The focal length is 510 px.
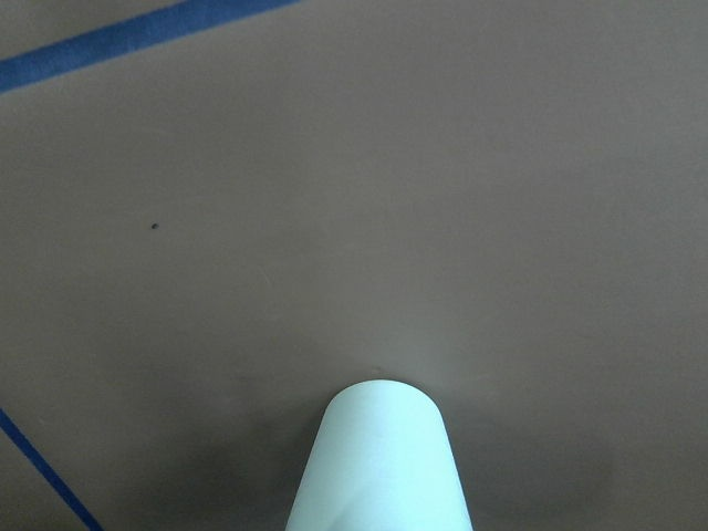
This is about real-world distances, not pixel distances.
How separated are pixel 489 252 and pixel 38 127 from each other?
14.6cm

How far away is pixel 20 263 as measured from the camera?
0.189 meters

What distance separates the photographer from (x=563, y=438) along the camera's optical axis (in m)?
0.215

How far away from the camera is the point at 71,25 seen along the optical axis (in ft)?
0.455

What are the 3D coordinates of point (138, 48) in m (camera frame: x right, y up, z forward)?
(-0.059, 0.060, 0.140)

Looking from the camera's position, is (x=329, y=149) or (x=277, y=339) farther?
(x=277, y=339)

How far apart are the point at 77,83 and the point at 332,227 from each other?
0.278ft

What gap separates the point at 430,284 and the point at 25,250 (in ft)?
0.476

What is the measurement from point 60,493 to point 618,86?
322 mm

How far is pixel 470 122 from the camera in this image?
0.470 ft

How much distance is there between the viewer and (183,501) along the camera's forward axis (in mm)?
273

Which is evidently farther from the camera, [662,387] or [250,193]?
[662,387]

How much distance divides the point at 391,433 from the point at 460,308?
0.184ft

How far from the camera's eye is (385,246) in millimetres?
169

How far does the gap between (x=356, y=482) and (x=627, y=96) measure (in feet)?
0.398

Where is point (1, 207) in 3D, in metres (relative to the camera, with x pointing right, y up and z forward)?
(-0.120, 0.021, 0.175)

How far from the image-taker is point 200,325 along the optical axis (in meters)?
0.198

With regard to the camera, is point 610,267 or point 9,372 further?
point 9,372

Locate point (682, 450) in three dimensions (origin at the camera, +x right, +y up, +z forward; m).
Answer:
(0.136, -0.076, 0.213)

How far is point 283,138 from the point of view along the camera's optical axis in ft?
0.496

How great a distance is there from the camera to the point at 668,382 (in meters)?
0.192

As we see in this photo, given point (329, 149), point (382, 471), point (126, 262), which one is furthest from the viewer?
point (126, 262)

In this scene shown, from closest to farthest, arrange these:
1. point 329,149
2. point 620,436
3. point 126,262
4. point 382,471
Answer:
point 382,471 < point 329,149 < point 126,262 < point 620,436
